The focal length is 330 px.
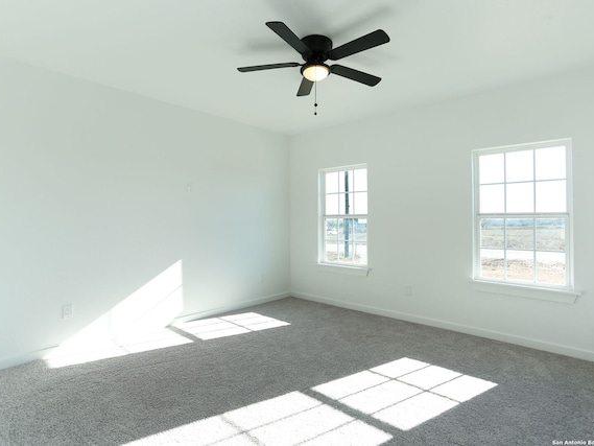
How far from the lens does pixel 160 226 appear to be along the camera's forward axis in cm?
391

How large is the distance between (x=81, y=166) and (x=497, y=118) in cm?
426

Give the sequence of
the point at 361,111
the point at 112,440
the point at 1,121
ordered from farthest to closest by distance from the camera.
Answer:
the point at 361,111
the point at 1,121
the point at 112,440

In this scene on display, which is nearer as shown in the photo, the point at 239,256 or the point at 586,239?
the point at 586,239

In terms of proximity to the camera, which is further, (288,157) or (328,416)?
(288,157)

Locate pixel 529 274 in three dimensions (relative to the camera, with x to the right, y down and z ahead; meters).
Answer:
(2.36, 0.52, 3.26)

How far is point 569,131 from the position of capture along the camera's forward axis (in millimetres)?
2983

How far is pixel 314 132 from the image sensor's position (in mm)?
5114

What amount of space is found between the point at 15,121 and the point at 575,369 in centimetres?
525

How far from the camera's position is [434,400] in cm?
229

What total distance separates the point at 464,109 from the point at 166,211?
3.61 m

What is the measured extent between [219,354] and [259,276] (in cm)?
192

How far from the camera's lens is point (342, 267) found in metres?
4.74

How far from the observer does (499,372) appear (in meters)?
2.67

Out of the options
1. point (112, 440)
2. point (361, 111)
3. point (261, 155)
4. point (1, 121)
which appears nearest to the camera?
point (112, 440)

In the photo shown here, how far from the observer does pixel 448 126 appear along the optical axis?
374cm

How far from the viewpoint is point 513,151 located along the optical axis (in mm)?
3400

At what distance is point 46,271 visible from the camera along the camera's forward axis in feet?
10.2

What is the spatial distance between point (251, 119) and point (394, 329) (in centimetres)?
329

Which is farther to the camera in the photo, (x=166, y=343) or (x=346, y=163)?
(x=346, y=163)

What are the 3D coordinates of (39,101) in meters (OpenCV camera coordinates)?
(-2.35, -1.11, 3.09)

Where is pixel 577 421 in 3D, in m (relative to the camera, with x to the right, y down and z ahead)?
(1.75, 1.24, 2.00)

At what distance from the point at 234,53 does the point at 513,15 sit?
2.06 m
